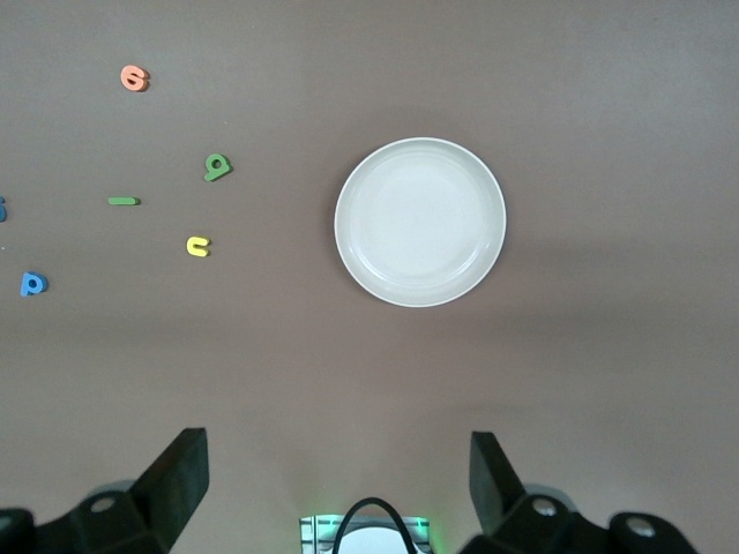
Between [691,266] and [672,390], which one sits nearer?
[691,266]

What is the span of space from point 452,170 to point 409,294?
155 mm

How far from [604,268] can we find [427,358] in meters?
0.248

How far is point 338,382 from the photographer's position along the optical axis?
0.601 meters

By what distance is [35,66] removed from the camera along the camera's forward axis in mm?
491

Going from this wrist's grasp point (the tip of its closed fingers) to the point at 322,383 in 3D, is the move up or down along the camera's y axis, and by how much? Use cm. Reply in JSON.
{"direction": "down", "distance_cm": 8.2}

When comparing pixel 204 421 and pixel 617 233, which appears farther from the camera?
pixel 204 421

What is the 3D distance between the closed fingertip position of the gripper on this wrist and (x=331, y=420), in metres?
0.477

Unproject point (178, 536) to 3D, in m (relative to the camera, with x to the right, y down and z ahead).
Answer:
(-0.054, 0.072, 0.124)

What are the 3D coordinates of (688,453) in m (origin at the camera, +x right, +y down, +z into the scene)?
(0.449, 0.248, 0.628)

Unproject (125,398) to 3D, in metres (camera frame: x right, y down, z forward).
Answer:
(-0.342, 0.166, 0.613)

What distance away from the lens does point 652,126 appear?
502mm

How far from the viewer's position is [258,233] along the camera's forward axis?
1.785 ft

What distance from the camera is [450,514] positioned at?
66.6 centimetres

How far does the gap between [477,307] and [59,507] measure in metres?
0.688

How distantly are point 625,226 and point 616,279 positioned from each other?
0.220 ft

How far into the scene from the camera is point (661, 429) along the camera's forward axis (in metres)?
0.618

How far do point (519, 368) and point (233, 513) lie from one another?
1.555 ft

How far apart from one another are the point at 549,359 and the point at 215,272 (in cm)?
44.6

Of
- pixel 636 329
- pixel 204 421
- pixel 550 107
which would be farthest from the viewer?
pixel 204 421

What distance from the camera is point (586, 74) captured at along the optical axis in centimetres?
48.7

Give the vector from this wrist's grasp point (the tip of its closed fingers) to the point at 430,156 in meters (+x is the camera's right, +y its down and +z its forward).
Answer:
(0.076, -0.199, 0.342)

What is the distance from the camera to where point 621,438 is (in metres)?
0.623

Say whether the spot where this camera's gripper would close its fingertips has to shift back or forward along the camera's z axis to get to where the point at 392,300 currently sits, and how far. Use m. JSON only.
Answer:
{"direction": "forward", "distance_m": 0.379}

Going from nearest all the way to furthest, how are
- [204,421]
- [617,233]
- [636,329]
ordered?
[617,233]
[636,329]
[204,421]

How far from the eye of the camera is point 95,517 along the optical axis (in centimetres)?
10.0
